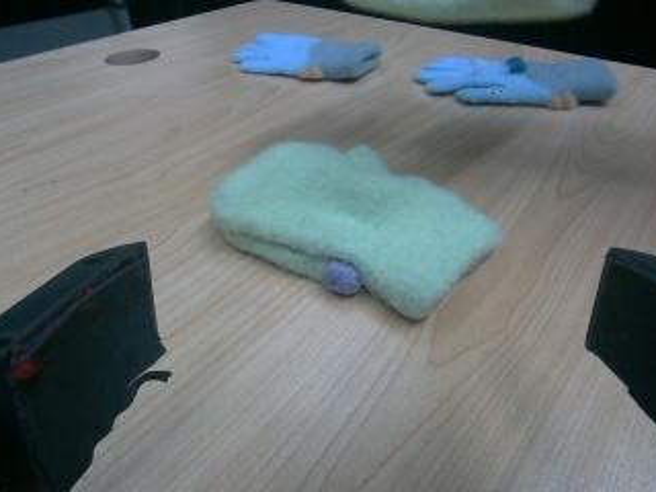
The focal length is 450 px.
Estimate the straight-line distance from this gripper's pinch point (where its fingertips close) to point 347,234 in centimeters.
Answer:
6.3

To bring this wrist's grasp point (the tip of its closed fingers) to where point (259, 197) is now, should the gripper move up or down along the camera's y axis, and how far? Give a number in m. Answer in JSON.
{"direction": "up", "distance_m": 0.028}

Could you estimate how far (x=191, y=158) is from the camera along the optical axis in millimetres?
262

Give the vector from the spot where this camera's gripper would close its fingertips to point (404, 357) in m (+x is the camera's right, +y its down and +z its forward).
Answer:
(0.016, 0.031, 0.038)

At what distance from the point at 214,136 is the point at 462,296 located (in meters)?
0.189

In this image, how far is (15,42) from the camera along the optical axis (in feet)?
4.444

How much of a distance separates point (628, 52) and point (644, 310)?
0.448 meters

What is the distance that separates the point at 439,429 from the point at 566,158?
19.3cm

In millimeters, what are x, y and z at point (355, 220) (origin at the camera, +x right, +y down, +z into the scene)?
(11, -10, 182)

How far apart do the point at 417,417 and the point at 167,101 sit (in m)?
0.293

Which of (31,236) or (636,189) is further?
(636,189)

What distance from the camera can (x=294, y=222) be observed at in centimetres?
18.0

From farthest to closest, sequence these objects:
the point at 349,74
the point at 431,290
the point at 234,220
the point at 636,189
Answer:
the point at 349,74 > the point at 636,189 > the point at 234,220 > the point at 431,290

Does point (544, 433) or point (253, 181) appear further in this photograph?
point (253, 181)

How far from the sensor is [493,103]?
12.50 inches

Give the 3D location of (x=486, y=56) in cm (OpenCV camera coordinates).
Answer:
(14.3, -17.1, 39.8)

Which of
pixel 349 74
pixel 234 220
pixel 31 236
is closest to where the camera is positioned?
pixel 234 220

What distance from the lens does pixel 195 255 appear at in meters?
0.195

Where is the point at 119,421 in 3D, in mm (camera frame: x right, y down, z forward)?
(-63, 54, 135)

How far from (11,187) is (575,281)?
0.931ft

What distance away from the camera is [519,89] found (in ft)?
1.025

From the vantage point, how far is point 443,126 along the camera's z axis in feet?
0.953

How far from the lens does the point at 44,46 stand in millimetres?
1399

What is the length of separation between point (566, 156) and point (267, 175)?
17.7cm

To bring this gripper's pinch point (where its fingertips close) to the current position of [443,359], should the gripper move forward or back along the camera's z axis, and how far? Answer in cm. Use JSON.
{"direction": "forward", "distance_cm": 3.7}

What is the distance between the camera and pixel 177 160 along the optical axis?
0.261 metres

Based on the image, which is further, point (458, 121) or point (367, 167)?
point (458, 121)
